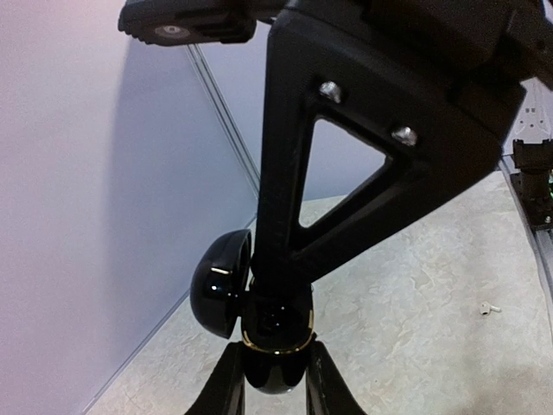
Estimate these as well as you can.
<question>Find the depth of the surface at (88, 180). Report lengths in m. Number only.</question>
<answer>0.539</answer>
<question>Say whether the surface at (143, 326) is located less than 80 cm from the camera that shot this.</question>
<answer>Yes.</answer>
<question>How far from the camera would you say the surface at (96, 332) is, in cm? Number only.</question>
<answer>49.5</answer>
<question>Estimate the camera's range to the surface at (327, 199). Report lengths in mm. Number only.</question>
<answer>818</answer>
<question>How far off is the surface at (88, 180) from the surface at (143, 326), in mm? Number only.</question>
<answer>347</answer>
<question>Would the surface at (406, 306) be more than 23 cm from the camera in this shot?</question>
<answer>Yes.</answer>
